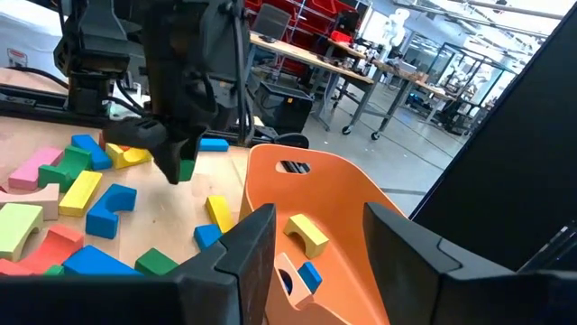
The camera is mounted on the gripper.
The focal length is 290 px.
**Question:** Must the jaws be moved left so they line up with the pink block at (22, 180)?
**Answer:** yes

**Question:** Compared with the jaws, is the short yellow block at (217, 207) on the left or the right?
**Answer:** left

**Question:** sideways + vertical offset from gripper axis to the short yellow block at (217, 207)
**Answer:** left 114 mm, down 147 mm

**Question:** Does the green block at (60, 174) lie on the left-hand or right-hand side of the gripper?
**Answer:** left

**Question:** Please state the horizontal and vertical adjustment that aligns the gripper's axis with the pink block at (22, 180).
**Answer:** left 315 mm, down 77 mm

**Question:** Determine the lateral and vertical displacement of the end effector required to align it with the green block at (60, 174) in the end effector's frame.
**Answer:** left 279 mm, down 75 mm

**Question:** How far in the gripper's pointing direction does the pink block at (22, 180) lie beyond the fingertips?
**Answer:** 205 mm

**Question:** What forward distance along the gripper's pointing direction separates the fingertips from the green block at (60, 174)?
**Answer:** 216 mm

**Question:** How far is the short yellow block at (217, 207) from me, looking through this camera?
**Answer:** 413 mm

